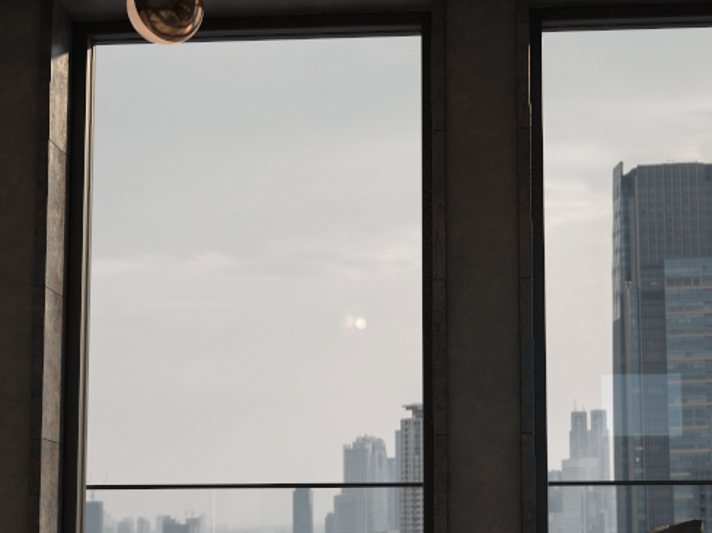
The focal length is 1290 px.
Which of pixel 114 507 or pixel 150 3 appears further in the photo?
pixel 114 507

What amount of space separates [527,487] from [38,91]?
253cm

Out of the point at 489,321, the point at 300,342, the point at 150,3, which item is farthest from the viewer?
the point at 300,342

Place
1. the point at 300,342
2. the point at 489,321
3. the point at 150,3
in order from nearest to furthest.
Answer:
the point at 150,3
the point at 489,321
the point at 300,342

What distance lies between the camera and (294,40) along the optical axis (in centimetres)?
562

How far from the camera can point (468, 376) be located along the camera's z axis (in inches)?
194

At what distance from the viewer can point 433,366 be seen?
519cm

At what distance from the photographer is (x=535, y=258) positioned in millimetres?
5243

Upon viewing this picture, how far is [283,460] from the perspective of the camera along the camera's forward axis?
17.1 feet

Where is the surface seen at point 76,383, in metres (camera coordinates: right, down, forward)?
(-1.15, 0.49, 5.34)

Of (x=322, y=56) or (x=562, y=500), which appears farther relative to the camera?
(x=322, y=56)

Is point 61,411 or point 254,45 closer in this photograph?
point 61,411

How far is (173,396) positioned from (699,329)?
85.1 inches

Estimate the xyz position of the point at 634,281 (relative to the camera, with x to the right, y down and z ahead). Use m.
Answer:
(1.13, 0.06, 5.21)

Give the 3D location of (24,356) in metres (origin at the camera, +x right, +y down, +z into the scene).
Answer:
(-1.31, 0.36, 5.15)

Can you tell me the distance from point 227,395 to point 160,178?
3.17ft

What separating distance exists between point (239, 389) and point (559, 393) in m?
1.31

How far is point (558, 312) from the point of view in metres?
5.22

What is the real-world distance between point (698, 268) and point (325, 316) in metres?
1.53

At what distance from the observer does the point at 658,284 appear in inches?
205

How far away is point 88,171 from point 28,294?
2.16 ft

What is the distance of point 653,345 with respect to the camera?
515 centimetres

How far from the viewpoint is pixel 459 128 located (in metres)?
5.16
